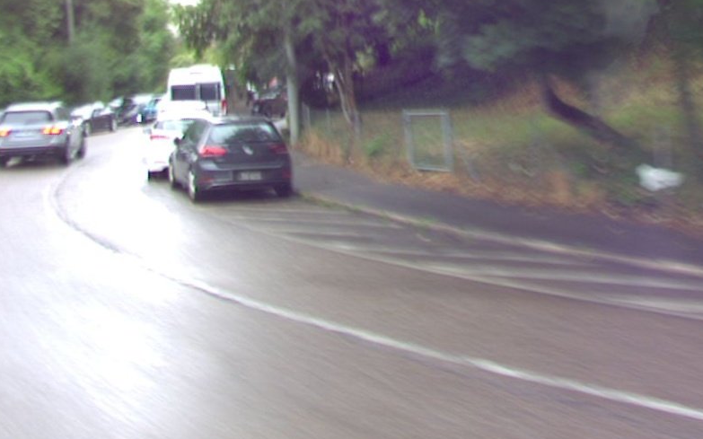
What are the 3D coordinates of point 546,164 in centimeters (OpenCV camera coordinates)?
(316, -85, 1428)

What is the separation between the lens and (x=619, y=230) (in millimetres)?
11074

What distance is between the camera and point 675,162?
1303 centimetres

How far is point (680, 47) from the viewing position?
34.2 ft

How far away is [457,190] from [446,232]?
298 cm

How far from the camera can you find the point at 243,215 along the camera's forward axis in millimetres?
15196

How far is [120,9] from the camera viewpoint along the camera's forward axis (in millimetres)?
59435

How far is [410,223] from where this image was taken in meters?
12.8

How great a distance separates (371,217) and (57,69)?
45.0m

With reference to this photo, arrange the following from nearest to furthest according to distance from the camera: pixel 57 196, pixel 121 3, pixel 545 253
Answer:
pixel 545 253, pixel 57 196, pixel 121 3

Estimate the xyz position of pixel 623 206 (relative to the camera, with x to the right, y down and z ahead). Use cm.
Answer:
(356, -15, 1146)

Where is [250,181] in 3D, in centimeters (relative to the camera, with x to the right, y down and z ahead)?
(-168, -64, 1547)

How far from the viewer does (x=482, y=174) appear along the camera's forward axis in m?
14.6

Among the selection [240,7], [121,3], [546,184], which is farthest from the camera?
[121,3]

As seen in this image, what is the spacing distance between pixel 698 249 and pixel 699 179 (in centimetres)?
128

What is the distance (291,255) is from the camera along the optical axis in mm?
10913

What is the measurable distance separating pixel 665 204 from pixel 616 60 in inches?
74.0

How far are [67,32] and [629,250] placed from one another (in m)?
57.6

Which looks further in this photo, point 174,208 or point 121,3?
point 121,3

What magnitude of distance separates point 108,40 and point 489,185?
51.6 metres

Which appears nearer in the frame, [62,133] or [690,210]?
[690,210]

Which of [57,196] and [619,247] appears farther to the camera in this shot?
[57,196]

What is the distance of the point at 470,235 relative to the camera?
38.0ft
